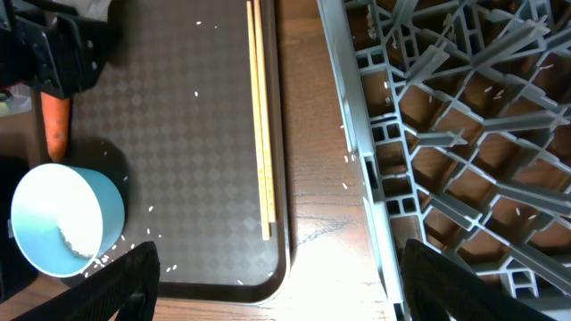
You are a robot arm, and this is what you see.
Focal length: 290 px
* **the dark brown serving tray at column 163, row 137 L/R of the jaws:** left
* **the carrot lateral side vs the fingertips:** left
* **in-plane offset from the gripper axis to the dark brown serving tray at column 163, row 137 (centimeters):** left 13.2, down 3.9
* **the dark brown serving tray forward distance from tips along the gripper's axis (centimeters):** 22.6
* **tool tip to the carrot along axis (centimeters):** 24.7
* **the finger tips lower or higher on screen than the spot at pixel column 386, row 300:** higher
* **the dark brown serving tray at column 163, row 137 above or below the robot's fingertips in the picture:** above
